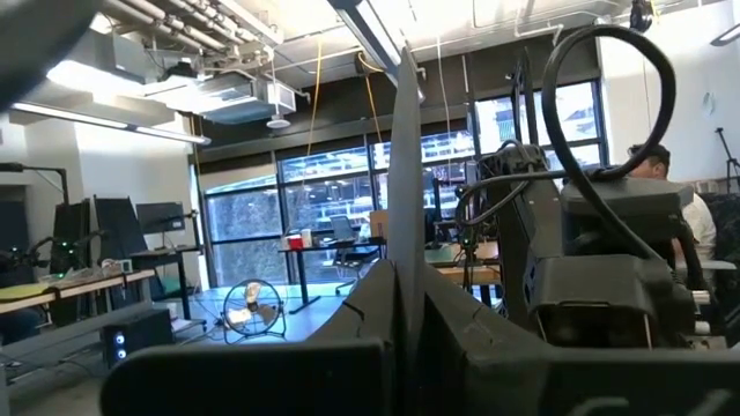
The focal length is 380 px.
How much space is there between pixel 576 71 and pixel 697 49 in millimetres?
1044

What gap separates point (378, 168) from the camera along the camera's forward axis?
4.915m

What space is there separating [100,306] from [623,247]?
405.9cm

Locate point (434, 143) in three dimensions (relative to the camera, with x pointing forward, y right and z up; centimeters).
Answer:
(464.2, 76.4, 83.9)

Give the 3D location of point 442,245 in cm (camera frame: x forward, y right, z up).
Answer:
(242.5, 45.1, -22.0)

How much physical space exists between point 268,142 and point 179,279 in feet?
7.261

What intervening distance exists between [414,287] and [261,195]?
553.3 cm

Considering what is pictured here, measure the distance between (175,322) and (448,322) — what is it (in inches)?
177.61

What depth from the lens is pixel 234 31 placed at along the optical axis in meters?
3.566

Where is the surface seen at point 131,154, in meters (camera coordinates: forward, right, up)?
(4.876, -3.170, 0.753)

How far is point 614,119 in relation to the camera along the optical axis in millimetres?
3865

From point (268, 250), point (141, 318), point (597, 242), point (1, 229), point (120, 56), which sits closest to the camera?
point (597, 242)

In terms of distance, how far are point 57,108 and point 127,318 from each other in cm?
247.1

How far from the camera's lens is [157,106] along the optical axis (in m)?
4.865

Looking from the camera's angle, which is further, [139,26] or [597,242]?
[139,26]

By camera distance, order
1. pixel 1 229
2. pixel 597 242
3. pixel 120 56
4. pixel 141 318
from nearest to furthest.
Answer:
1. pixel 597 242
2. pixel 141 318
3. pixel 120 56
4. pixel 1 229

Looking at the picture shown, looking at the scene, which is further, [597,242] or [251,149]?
[251,149]

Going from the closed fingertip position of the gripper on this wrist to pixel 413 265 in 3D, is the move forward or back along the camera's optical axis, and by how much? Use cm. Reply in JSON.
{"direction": "back", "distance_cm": 2.7}

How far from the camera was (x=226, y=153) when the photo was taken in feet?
18.173

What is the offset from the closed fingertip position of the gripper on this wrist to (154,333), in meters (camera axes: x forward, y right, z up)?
(3.045, -1.865, -1.017)

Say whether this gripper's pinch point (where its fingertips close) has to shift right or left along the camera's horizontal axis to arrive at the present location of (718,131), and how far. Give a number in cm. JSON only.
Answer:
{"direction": "right", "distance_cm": 319.6}

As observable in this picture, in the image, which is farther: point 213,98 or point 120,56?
point 213,98

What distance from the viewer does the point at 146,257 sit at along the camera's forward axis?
3.640 meters

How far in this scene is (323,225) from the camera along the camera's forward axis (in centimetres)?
495.2

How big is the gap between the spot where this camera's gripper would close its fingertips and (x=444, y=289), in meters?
0.028

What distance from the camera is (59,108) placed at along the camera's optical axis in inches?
152.97

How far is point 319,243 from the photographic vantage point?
14.778 feet
